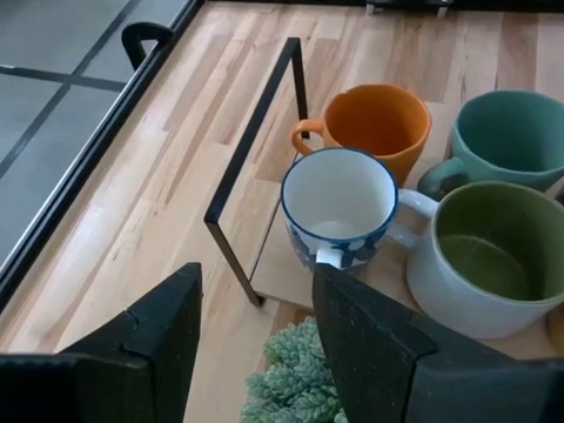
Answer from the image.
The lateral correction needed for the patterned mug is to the right.
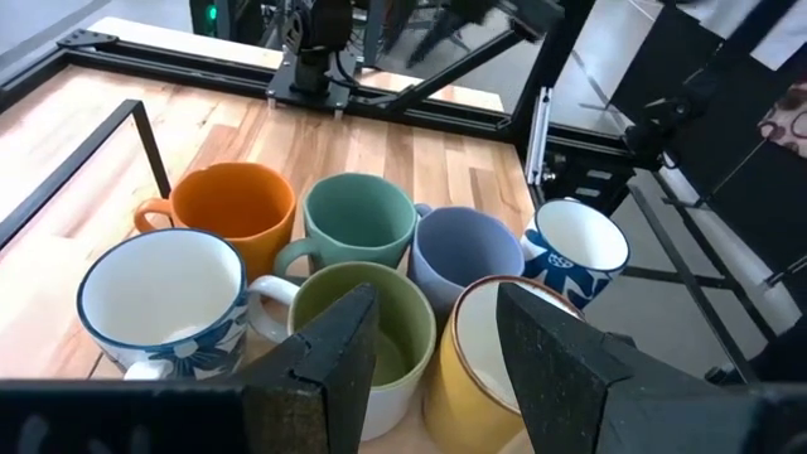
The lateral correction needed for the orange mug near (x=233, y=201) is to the left.
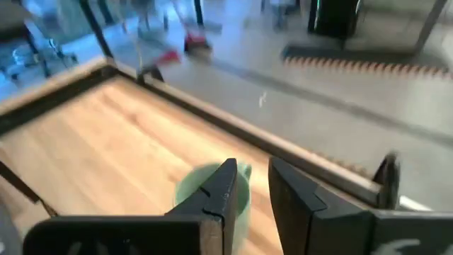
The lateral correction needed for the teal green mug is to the left.
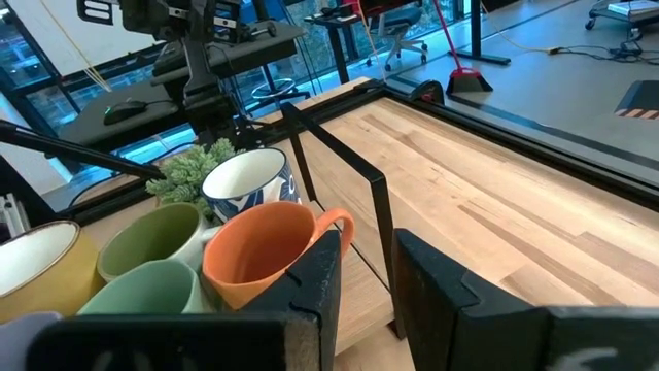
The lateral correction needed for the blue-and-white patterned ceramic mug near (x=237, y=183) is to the left.
